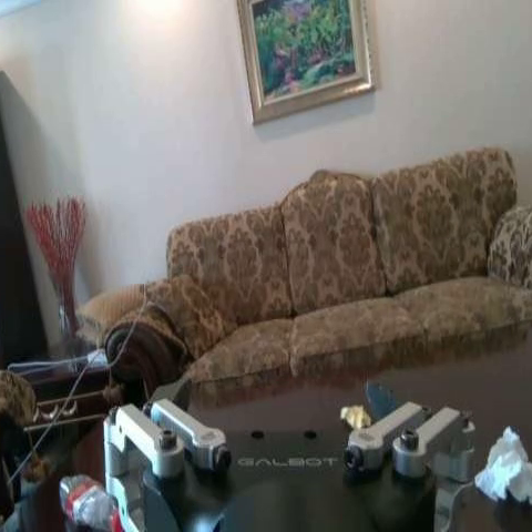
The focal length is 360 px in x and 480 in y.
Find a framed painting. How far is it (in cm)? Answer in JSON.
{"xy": [306, 47], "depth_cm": 231.3}
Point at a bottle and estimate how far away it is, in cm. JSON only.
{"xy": [88, 504], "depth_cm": 70.2}
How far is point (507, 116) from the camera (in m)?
2.187
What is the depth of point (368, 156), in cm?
232.8
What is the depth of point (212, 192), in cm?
248.4
